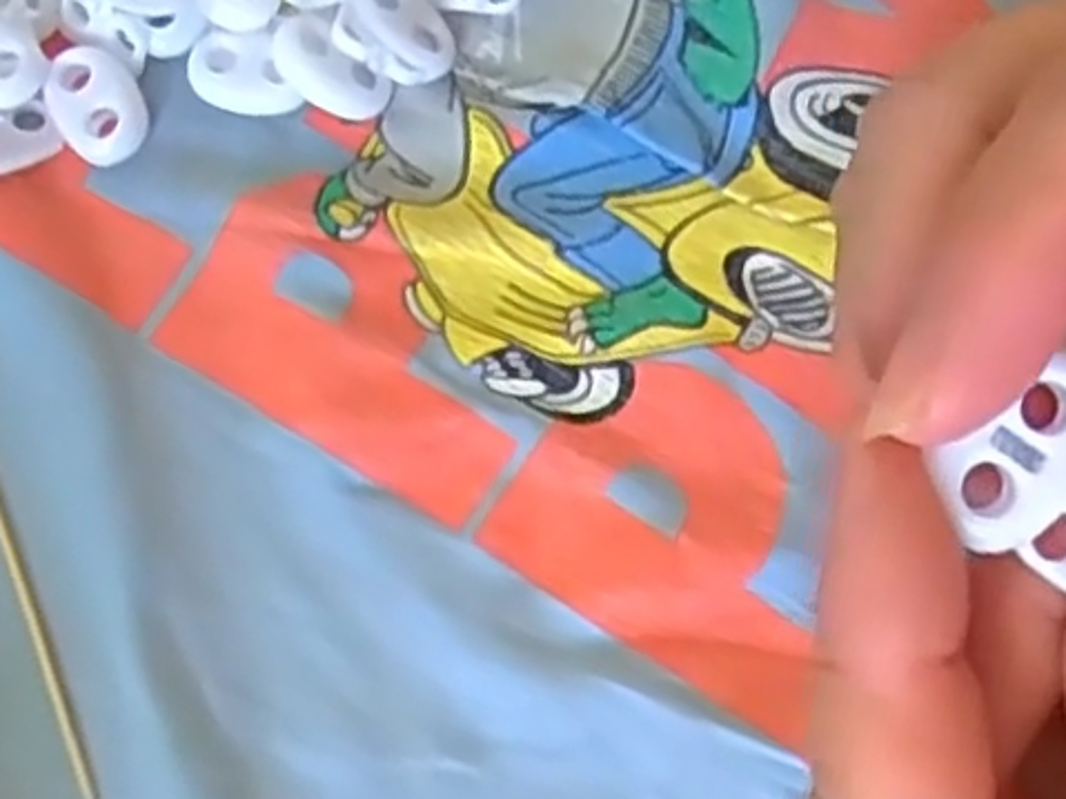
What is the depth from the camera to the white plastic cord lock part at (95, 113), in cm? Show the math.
Edges: (95, 45), (96, 168)
Actual span across the view ≈ 2.1 cm
Span in the image = √((96 − 95)² + (168 − 45)²) = 123 px
Focal length ≈ 1300 px
Depth = focal length × actual span ÷ span in the image = 1300 × 2.1 ÷ 123 = 22.2 cm
